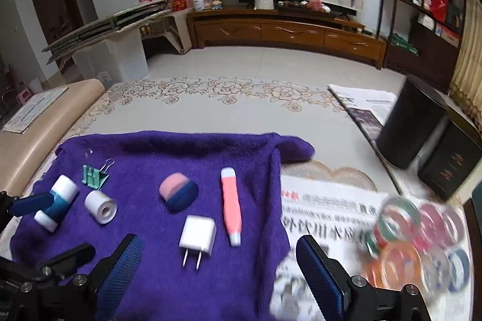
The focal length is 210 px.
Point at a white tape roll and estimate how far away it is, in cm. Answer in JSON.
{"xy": [100, 207], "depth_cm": 20.0}
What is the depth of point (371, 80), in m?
1.158
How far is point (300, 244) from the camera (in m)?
0.103
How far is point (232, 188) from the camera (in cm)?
21.4
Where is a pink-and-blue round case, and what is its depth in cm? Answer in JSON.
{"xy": [178, 195], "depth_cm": 20.7}
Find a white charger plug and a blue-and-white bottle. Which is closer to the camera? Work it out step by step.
White charger plug: at (198, 235), depth ≈ 17.2 cm
Blue-and-white bottle: at (56, 199), depth ≈ 21.1 cm
Comparison: 17.2 < 21.1
Closer: white charger plug
